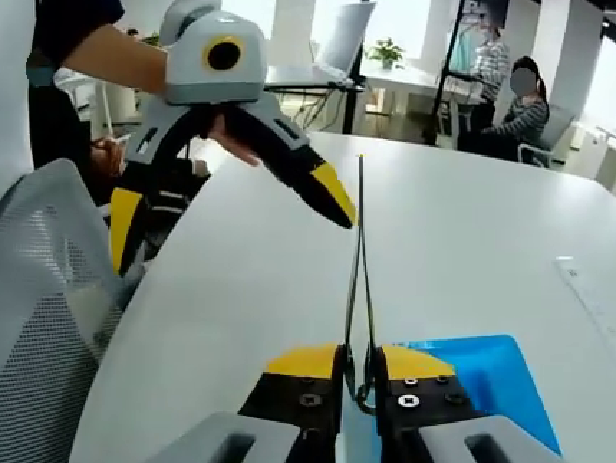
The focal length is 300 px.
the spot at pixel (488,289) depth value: 12.6 inches
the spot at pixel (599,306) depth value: 10.8 inches
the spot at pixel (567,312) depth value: 10.9 inches
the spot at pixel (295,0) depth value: 130.1 inches
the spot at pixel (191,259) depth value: 13.5 inches
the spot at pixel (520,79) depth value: 60.0 inches
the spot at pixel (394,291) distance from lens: 12.7 inches
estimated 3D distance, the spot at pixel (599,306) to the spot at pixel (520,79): 78.8 inches
